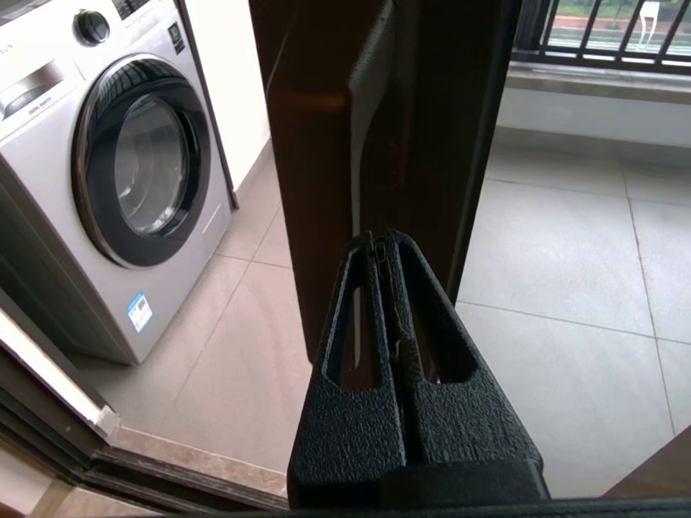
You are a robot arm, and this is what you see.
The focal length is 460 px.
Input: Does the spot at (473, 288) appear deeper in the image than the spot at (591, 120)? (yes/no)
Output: no
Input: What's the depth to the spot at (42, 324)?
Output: approximately 1.17 meters
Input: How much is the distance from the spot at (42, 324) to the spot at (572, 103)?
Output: approximately 1.82 meters
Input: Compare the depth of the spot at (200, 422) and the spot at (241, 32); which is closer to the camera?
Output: the spot at (200, 422)
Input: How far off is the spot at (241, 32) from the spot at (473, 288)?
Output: approximately 1.08 meters
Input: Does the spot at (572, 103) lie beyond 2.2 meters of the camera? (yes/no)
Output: no
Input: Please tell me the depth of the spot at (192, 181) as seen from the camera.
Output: approximately 1.25 meters
